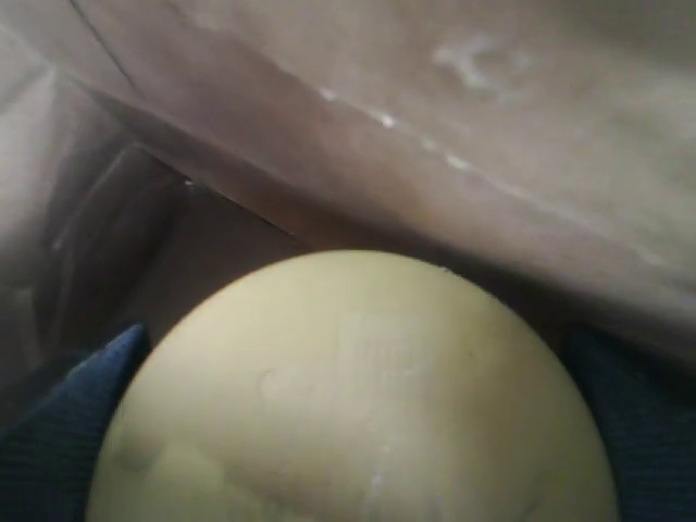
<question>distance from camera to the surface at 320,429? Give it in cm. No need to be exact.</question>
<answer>About 7 cm</answer>
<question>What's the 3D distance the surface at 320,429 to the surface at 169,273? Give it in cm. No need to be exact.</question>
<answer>About 22 cm</answer>
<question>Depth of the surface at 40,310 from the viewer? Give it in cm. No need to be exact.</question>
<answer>About 21 cm</answer>
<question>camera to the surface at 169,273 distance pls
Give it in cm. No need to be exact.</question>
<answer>About 27 cm</answer>
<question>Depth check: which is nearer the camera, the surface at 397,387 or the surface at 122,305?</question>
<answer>The surface at 397,387</answer>
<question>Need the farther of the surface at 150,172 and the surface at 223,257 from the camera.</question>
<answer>The surface at 223,257</answer>
